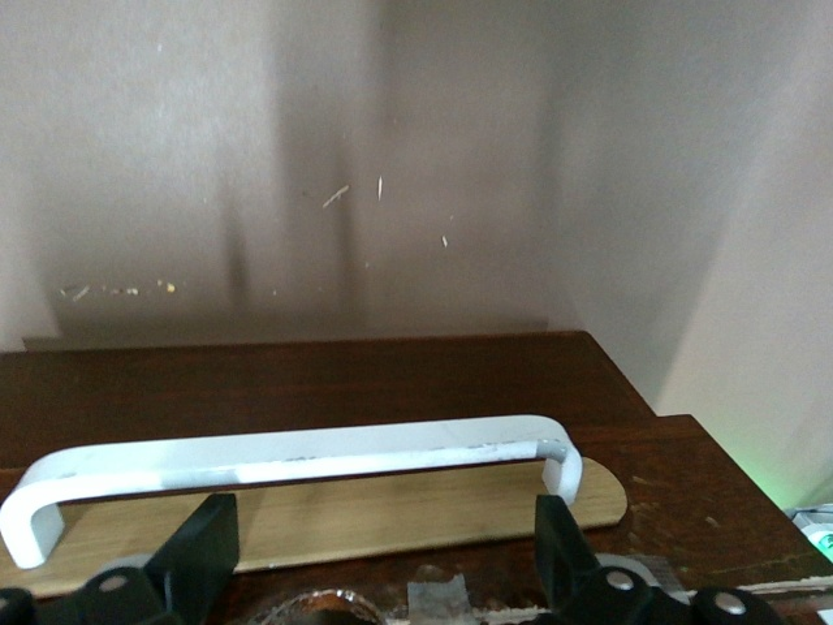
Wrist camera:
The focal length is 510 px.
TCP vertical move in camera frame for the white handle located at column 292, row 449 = up
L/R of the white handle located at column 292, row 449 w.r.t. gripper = left
